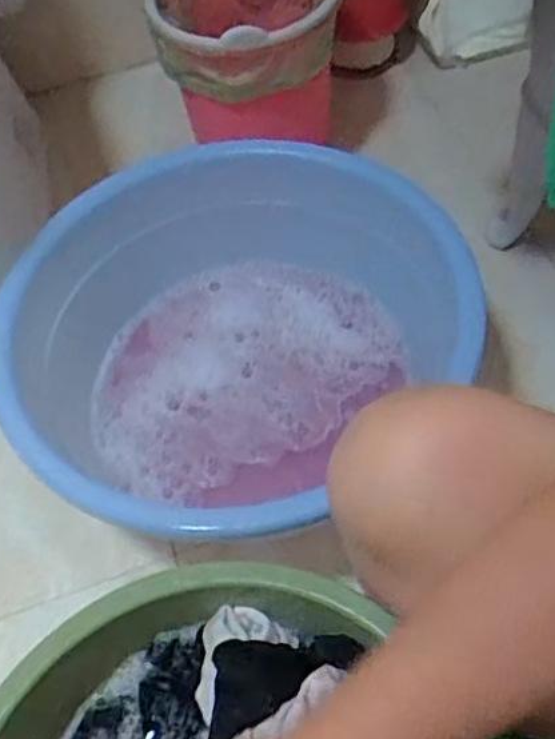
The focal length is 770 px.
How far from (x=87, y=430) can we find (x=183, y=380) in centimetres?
12.8

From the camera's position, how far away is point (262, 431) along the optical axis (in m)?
0.906

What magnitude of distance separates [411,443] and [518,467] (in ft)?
0.183

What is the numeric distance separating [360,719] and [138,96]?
1293 mm

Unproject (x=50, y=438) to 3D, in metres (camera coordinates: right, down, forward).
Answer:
(-0.266, 0.080, 0.907)

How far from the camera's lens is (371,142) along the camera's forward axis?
144.7 cm

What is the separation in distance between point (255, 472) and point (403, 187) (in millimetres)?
379

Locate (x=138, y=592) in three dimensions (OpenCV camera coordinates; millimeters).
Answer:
(-89, 144, 499)

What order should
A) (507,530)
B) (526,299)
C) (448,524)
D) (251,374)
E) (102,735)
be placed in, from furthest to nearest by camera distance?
(526,299) → (251,374) → (102,735) → (448,524) → (507,530)

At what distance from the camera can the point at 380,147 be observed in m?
1.456

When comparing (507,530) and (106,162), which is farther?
(106,162)

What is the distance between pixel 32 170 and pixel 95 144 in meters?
0.152

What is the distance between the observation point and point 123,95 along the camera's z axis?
54.08 inches

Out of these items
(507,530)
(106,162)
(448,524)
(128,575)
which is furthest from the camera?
(106,162)

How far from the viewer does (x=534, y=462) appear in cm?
39.6

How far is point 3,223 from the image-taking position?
113.4 cm

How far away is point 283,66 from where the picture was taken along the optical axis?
98.3 centimetres

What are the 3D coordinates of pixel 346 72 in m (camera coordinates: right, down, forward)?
(0.122, -0.526, 1.345)

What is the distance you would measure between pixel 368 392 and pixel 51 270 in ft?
1.399

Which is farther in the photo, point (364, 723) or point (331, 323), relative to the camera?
point (331, 323)

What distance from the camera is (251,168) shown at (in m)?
0.937

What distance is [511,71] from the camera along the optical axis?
124.6cm
